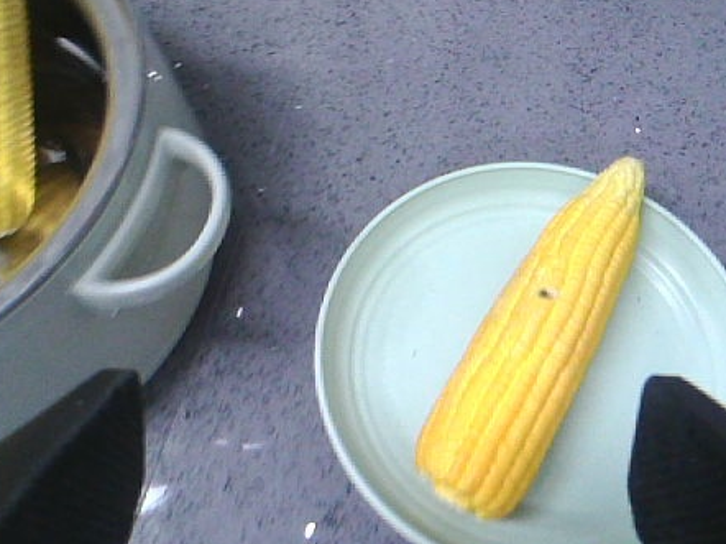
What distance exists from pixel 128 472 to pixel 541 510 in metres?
0.27

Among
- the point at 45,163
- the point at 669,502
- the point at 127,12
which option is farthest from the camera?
the point at 45,163

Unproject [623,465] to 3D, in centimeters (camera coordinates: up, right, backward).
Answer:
(-8.4, 11.4, -35.9)

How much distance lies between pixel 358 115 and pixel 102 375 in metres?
0.36

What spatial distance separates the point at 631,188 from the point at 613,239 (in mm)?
31

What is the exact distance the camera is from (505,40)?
474 millimetres

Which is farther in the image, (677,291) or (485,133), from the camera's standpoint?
(485,133)

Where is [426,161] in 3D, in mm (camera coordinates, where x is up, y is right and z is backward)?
(60, 35, -440)

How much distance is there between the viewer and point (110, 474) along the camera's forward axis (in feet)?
0.36

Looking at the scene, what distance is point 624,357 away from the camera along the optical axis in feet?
1.24

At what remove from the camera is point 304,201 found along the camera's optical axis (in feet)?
1.43

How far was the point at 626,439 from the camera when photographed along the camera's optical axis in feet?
1.19

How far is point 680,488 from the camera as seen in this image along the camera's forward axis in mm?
106

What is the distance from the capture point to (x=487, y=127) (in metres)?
0.45

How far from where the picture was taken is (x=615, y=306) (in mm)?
356

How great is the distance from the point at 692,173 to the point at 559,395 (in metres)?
0.17

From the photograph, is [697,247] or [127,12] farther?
[697,247]

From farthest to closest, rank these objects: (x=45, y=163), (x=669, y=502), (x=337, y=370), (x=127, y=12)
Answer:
1. (x=45, y=163)
2. (x=337, y=370)
3. (x=127, y=12)
4. (x=669, y=502)

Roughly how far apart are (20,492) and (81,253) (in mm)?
207

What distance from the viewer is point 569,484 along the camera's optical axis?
35.8 cm

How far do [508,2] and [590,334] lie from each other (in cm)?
23.8

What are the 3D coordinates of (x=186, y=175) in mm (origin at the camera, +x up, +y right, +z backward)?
(38, -69, -324)
